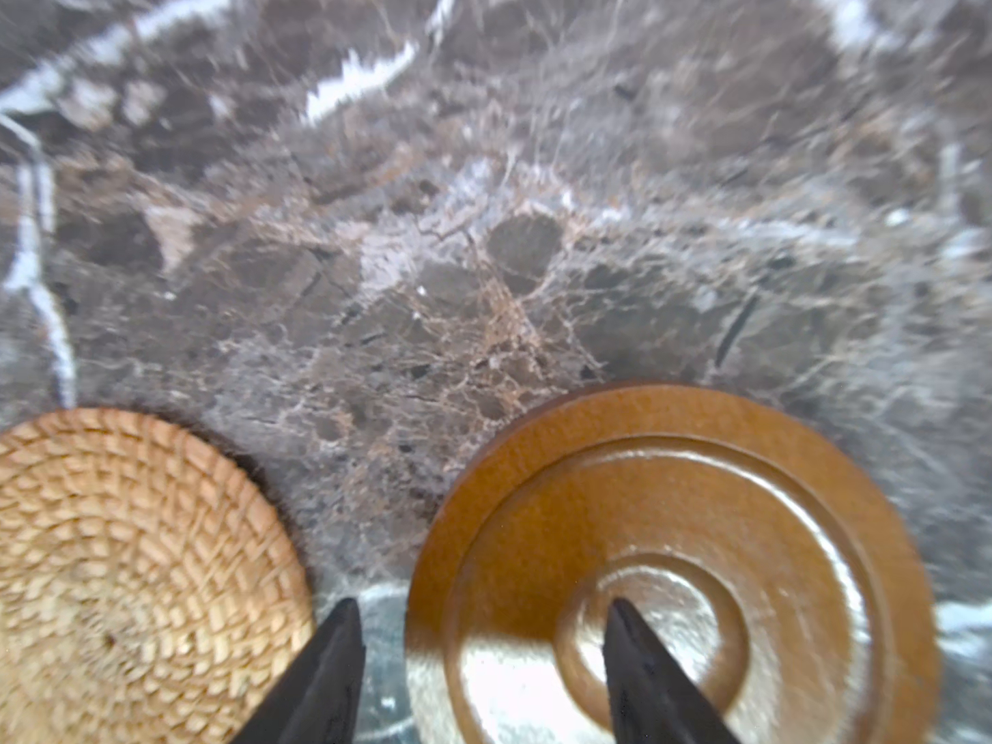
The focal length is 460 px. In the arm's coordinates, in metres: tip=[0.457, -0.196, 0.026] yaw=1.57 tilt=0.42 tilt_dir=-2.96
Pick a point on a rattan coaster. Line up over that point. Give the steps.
Rattan coaster: pixel (104, 577)
Spot straight below the gripper: (479, 607)
Offset right in the image ≈ -0.095 m
Offset up in the image ≈ 0.000 m
Image right, in the arm's axes = (cos(yaw), sin(yaw)) = (cos(1.57), sin(1.57)) = (0.001, 1.000)
Image up, in the arm's axes = (-sin(yaw), cos(yaw)) = (-1.000, 0.001)
Move = offset right × image right + offset up × image up = -0.095 × (0.001, 1.000) + 0.000 × (-1.000, 0.001) = (0.000, -0.095) m
Target = tip + move = (0.457, -0.196) + (0.000, -0.095) = (0.457, -0.291) m
Length of the move = √(0.000² + (-0.095)²) = 0.095 m
Lined up before the move (within 0.02 m)? 0.095 ≥ 0.02, so no
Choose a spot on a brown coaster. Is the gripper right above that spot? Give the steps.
Brown coaster: pixel (728, 521)
Spot straight below the gripper: (479, 607)
Offset right in the image ≈ 0.052 m
Offset up in the image ≈ 0.020 m
Image right, in the arm's axes = (cos(yaw), sin(yaw)) = (cos(1.57), sin(1.57)) = (0.001, 1.000)
Image up, in the arm's axes = (-sin(yaw), cos(yaw)) = (-1.000, 0.001)
Move = offset right × image right + offset up × image up = 0.052 × (0.001, 1.000) + 0.020 × (-1.000, 0.001) = (-0.020, 0.052) m
Target = tip + move = (0.457, -0.196) + (-0.020, 0.052) = (0.437, -0.144) m
Length of the move = √((-0.020)² + 0.052²) = 0.056 m
Lined up (within 0.02 m)? 0.056 ≥ 0.02, so no
